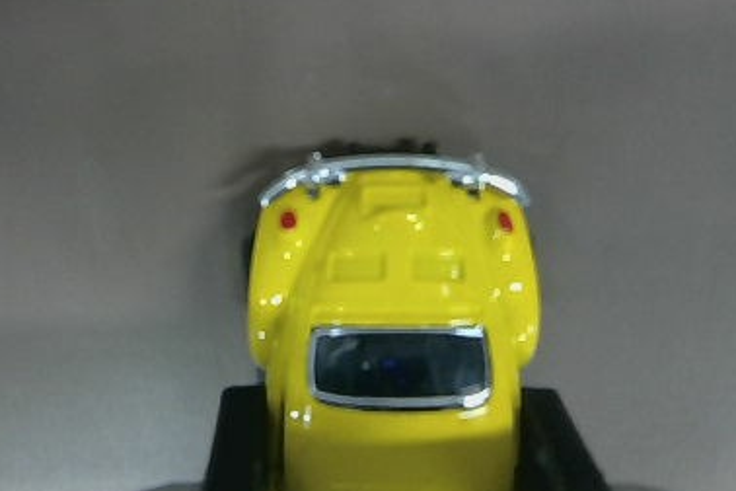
Question: How far are the gripper fingertips from the car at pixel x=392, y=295? Report lengths in centimeters.
Answer: 4.0 centimetres

